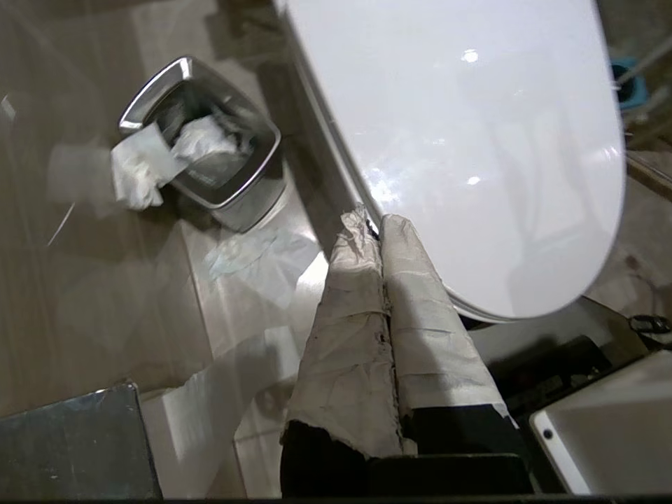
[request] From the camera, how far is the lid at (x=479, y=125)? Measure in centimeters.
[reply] 57.2 centimetres
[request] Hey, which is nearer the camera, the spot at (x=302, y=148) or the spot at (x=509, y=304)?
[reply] the spot at (x=509, y=304)
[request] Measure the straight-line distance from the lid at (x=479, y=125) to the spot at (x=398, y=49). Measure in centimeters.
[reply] 14.0 centimetres
